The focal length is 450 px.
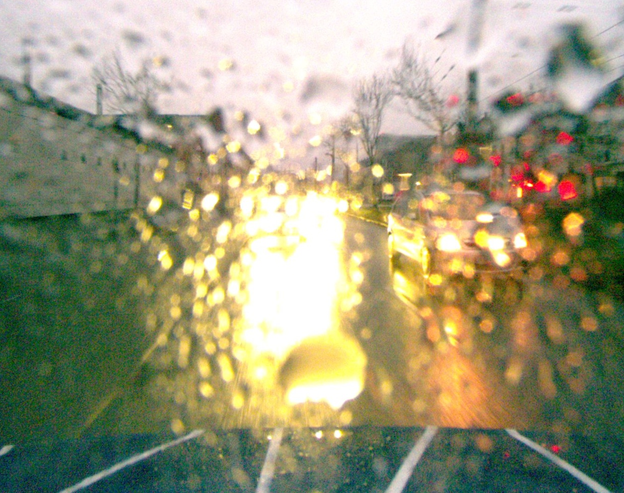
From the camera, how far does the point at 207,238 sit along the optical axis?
54.5 ft

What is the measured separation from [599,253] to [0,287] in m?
12.9

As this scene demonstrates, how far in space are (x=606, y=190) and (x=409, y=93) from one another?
157ft

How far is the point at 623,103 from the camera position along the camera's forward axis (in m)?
50.9

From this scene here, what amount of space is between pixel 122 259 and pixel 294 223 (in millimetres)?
6764

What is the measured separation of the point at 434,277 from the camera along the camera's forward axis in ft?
28.2

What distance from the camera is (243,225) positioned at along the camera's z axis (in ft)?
78.3

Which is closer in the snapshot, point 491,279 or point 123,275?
point 491,279

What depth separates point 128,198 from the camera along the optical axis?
111ft

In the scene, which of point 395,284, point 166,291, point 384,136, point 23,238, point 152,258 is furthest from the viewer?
point 384,136

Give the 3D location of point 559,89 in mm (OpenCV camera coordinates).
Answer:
(15510, -10043, 28983)

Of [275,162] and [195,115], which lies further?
[195,115]

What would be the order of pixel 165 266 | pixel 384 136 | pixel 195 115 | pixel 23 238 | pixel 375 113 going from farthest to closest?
pixel 195 115 > pixel 384 136 > pixel 375 113 > pixel 23 238 > pixel 165 266

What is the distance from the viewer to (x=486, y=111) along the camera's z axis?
42.1 m

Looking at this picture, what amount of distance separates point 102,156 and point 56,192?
650 cm

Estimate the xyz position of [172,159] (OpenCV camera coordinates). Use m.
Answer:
(-15.10, -9.38, 46.88)

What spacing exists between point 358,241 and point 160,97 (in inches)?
343

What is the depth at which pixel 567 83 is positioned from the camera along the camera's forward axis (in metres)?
29.5

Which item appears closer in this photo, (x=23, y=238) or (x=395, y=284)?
(x=395, y=284)

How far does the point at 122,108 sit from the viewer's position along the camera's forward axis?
16544 millimetres

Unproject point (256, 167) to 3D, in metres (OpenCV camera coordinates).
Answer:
(-9.20, -12.94, 71.71)

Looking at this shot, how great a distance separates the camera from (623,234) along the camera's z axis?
54.3 ft

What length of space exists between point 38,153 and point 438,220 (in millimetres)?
20670
